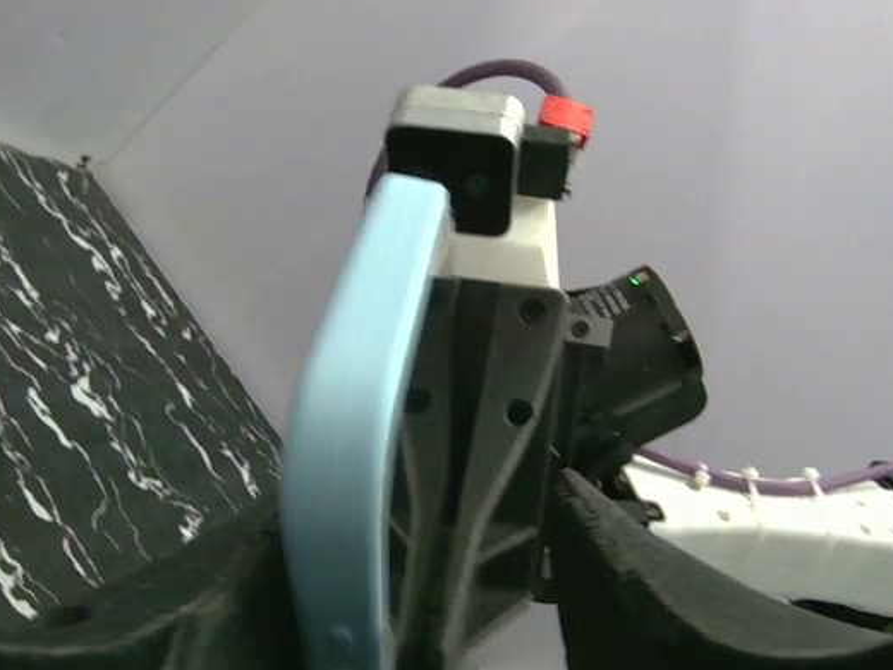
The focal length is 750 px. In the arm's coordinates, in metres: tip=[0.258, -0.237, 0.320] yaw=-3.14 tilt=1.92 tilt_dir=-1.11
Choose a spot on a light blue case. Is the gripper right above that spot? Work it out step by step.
Light blue case: pixel (342, 432)
Where the gripper would land: below the picture
Error right in the picture ≈ -0.030 m
Error up in the picture ≈ -0.054 m (measured parallel to the ground, though from here the point appears above the landing spot)
Picture right, in the arm's axes = (cos(yaw), sin(yaw)) = (cos(-3.14), sin(-3.14)) = (-1.000, -0.002)
Picture up, in the arm's axes = (-sin(yaw), cos(yaw)) = (0.002, -1.000)
Move = error right × picture right + error up × picture up = -0.030 × (-1.000, -0.002) + (-0.054) × (0.002, -1.000) = (0.030, 0.054) m
Target = tip + move = (0.258, -0.237) + (0.030, 0.054) = (0.288, -0.183) m
Length of the move = √(0.030² + 0.054²) = 0.062 m
Lined up (within 0.02 m)? 0.062 ≥ 0.02, so no
